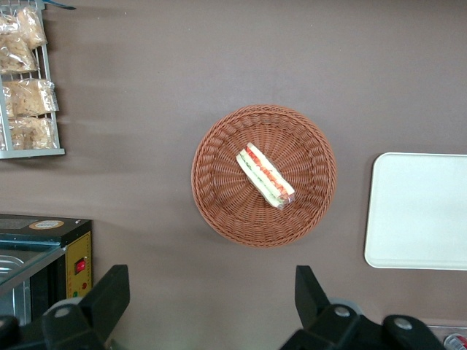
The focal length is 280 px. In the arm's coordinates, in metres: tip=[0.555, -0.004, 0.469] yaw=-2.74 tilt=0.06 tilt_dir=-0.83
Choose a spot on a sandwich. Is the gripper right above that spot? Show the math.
Sandwich: pixel (264, 176)
Spot straight below the gripper: (232, 179)
Error right in the image: about 0.062 m
Error up in the image: about 0.015 m
Image right, in the arm's axes = (cos(yaw), sin(yaw)) = (cos(-2.74), sin(-2.74)) = (-0.920, -0.391)
Image up, in the arm's axes = (-sin(yaw), cos(yaw)) = (0.391, -0.920)
Move = error right * image right + error up * image up = 0.062 * (-0.920, -0.391) + 0.015 * (0.391, -0.920) = (-0.051, -0.038) m
New position = tip + move = (0.555, -0.004) + (-0.051, -0.038) = (0.504, -0.042) m
Distance to move = sqrt((-0.051)^2 + (-0.038)^2) = 0.064 m
Lined up (within 0.02 m)? 0.064 >= 0.02, so no
